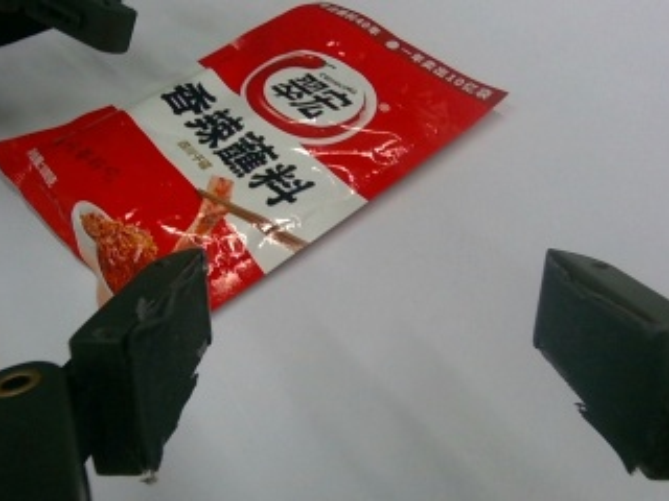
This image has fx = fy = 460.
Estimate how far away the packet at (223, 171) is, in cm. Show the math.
Actual size ≈ 22.3 cm
Edges: (65, 242), (455, 68)
Size in pixels = √((455 − 65)² + (242 − 68)²) = 427 px
Depth = focal length × actual size ÷ size in pixels = 460 × 22.3 ÷ 427 = 24.0 cm
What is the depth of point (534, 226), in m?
0.209
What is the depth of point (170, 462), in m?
0.161
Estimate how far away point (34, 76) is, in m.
0.293
